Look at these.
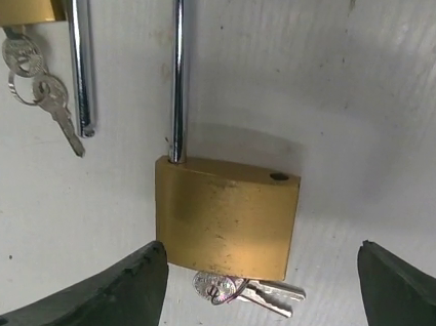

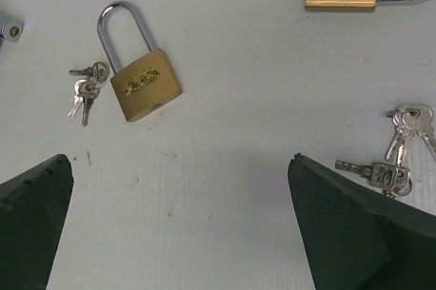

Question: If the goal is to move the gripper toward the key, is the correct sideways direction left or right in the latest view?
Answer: right

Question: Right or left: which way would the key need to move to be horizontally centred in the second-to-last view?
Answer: right

